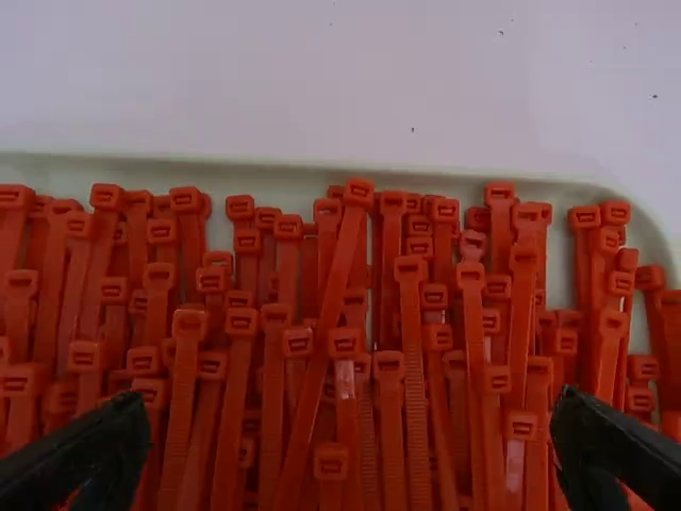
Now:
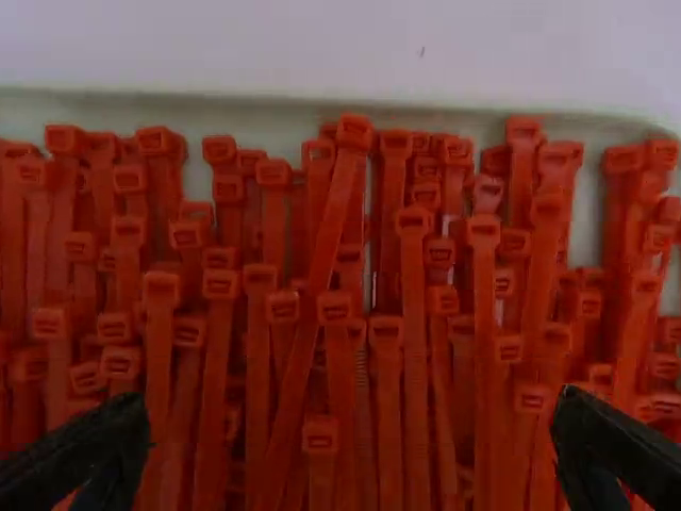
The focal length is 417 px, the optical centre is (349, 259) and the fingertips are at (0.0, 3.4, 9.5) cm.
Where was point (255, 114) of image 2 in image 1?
[273, 178]
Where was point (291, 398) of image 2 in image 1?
[303, 427]
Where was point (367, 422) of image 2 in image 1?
[373, 451]
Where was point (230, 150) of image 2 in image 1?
[250, 208]
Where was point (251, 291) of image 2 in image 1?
[268, 328]
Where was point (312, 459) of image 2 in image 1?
[322, 485]
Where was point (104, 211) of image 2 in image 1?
[137, 259]
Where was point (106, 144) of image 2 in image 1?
[143, 201]
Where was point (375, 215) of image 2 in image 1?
[375, 265]
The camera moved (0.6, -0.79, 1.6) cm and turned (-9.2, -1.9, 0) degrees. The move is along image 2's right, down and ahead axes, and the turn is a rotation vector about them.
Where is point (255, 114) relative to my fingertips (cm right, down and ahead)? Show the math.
In image 1: (273, 178)
Lens distortion: small
Corrected for the turn = (273, 178) rotated by (9.2, 1.9, 0) degrees = (284, 106)
Shift in x = 284 - 255 = 29 px
Pixels from centre = 284 - 349 = -65 px
Depth = (focal length × move right - pixels from centre × move ahead) / shift = (417 × 0.6 - (-65) × 1.6) / 29 = (250.2 - (-104)) / 29 = 354.2 / 29 = 12.2 cm
Right of the camera = (x - centre x) × depth / focal length = (255 - 349) × 12.2 / 417 = -2.8 cm
Down from the camera = (y - centre y) × depth / focal length = (114 - 259) × 12.2 / 417 = -4.2 cm
Offset = (right, down, depth) - fingertips = (-2.8, -4.2, 12.2) - (0.0, 3.4, 9.5) = (-2.8, -7.6, 2.7) cm
Between the fingers? no
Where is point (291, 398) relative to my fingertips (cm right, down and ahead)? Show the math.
In image 1: (303, 427)
Lens distortion: small
Corrected for the turn = (303, 427) rotated by (9.2, 1.9, 0) degrees = (319, 353)
Shift in y = 353 - 398 = -45 px
Pixels from centre = 353 - 259 = 94 px
Depth = (focal length × move down - pixels from centre × move ahead) / shift = (417 × (-0.79) - 94 × 1.6) / (-45) = (-329.43 - 150.4) / (-45) = -479.83 / (-45) = 10.7 cm
Right of the camera = (x - centre x) × depth / focal length = (291 - 349) × 10.7 / 417 = -1.5 cm
Down from the camera = (y - centre y) × depth / focal length = (398 - 259) × 10.7 / 417 = 3.6 cm
Offset = (right, down, depth) - fingertips = (-1.5, 3.6, 10.7) - (0.0, 3.4, 9.5) = (-1.5, 0.2, 1.2) cm
Between the fingers? maybe
